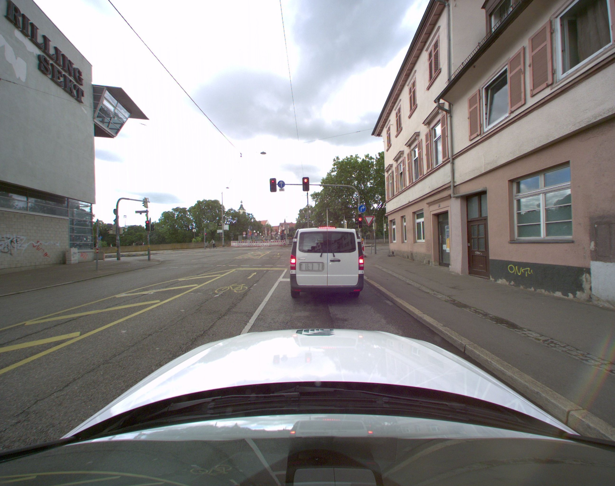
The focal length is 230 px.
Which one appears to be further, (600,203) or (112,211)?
(112,211)

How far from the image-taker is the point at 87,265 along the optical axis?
15738 mm

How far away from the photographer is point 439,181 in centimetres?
1056

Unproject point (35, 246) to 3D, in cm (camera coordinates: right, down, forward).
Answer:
(-1723, 29, 1433)

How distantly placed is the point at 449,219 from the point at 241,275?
9220mm

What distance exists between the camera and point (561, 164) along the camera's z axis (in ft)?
18.0

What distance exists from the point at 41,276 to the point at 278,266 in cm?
1154

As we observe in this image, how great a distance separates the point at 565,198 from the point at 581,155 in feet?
3.26

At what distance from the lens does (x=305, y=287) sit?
5.48 m

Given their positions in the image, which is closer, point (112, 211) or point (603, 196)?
point (603, 196)

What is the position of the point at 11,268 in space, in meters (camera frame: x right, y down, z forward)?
(-16.81, 1.49, 12.86)

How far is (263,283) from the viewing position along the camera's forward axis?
8.26 metres

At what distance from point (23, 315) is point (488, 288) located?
11.5m

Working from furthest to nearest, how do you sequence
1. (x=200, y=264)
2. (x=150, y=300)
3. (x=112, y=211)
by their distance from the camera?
(x=112, y=211) > (x=200, y=264) > (x=150, y=300)

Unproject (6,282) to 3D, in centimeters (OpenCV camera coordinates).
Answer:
(-1321, 175, 996)

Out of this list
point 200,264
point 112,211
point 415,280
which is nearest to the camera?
point 415,280

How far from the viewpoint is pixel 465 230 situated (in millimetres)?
8989

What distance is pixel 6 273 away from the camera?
1265cm

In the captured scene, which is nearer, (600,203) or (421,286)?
(600,203)

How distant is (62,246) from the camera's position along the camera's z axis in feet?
53.6

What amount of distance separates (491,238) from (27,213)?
940 inches

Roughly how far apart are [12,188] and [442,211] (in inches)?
910

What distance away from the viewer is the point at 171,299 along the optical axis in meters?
6.15
